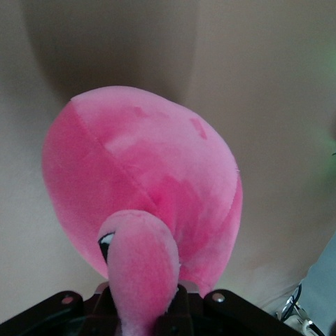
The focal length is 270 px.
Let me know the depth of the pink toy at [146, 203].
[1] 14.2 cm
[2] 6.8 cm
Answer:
1
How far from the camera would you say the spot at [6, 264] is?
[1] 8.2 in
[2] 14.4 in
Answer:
2
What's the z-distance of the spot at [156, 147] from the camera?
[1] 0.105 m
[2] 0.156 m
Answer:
2
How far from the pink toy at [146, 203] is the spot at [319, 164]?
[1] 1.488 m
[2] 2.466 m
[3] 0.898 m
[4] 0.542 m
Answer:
4
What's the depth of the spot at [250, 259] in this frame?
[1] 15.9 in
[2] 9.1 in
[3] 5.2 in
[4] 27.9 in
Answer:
4
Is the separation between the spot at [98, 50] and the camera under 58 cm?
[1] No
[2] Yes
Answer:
2
